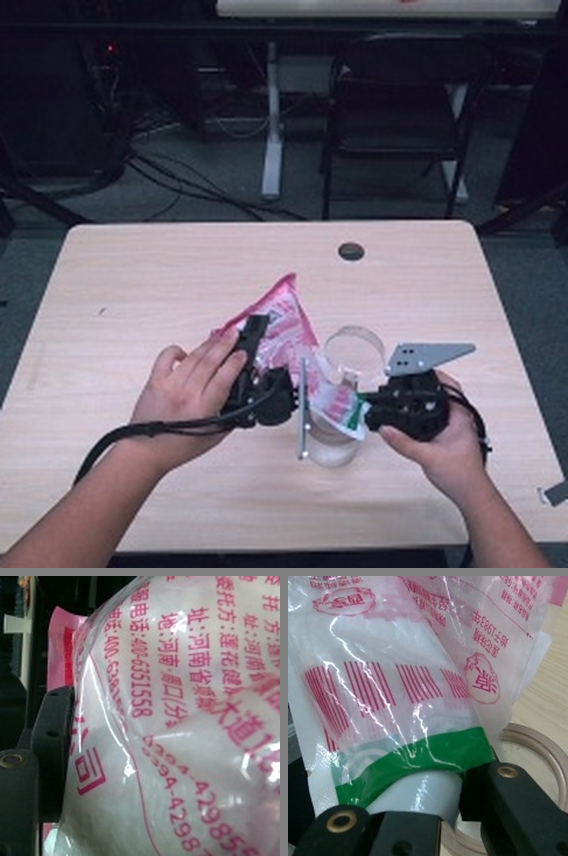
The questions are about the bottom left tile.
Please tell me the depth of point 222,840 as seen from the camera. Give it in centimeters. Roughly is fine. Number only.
7

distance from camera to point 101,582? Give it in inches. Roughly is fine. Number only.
46

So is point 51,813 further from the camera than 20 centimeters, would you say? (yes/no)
No

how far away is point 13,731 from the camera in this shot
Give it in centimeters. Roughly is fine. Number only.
161

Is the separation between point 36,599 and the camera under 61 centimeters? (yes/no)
No

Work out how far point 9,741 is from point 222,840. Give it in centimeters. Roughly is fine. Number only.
172

